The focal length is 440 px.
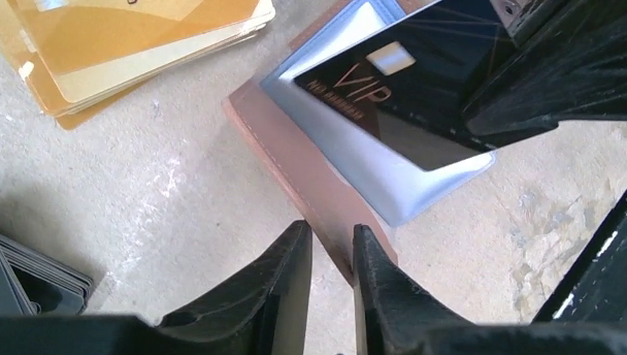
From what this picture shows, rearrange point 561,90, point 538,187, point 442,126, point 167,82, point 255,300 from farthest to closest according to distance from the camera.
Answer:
point 538,187 → point 167,82 → point 442,126 → point 561,90 → point 255,300

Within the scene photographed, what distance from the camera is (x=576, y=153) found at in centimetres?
23.7

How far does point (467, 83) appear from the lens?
121 millimetres

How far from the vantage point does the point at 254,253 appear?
224 millimetres

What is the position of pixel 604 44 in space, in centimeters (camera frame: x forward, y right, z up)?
(9.3, 6.6, 3.0)

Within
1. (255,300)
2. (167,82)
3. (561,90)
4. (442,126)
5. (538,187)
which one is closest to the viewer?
(255,300)

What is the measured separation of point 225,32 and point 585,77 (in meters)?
0.127

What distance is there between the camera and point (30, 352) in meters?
0.034

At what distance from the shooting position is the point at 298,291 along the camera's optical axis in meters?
0.106

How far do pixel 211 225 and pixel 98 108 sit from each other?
0.235ft

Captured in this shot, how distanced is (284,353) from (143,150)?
5.88 inches

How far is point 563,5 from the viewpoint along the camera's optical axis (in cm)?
9.6

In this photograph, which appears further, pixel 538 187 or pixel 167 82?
pixel 538 187

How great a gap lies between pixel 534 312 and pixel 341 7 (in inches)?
8.11

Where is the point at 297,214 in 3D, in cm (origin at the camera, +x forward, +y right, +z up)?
(22.4, -0.7, -1.8)

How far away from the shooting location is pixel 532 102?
0.383ft

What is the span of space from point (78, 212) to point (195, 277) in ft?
0.196

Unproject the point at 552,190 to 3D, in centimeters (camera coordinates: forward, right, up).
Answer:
(24.0, 13.6, -0.8)

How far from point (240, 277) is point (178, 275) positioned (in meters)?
0.136

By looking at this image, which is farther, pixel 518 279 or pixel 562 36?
pixel 518 279

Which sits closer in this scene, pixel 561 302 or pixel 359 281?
pixel 359 281

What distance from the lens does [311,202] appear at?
14.7cm

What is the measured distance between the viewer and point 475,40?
10.6 cm
